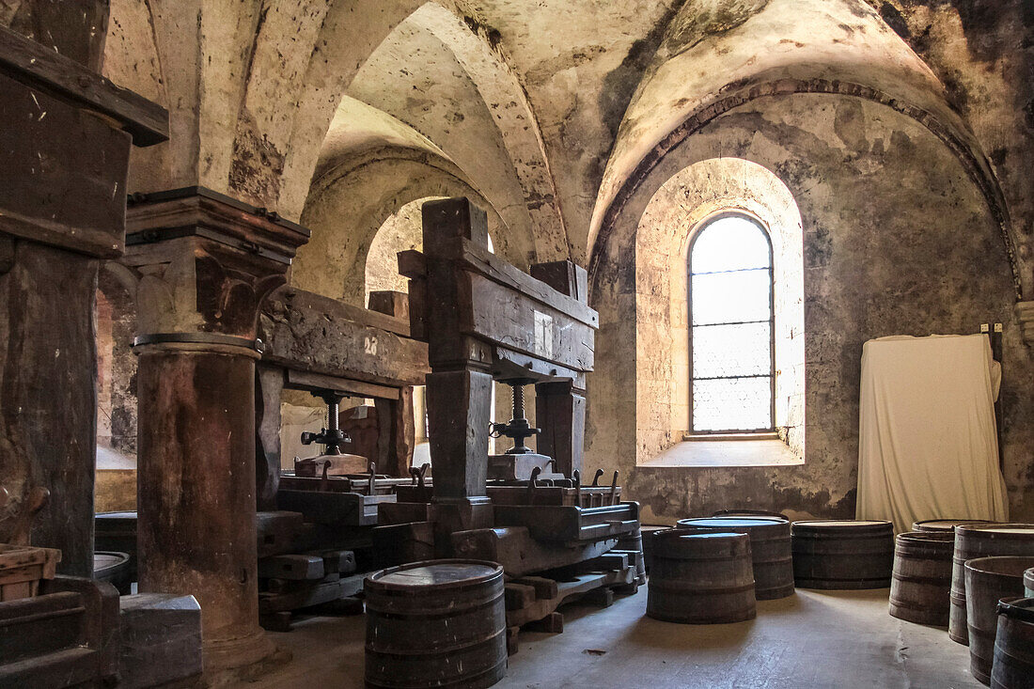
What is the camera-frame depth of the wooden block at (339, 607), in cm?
596.5
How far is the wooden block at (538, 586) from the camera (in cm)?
514.1
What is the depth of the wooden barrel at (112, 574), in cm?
444.5
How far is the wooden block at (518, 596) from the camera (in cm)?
482.0
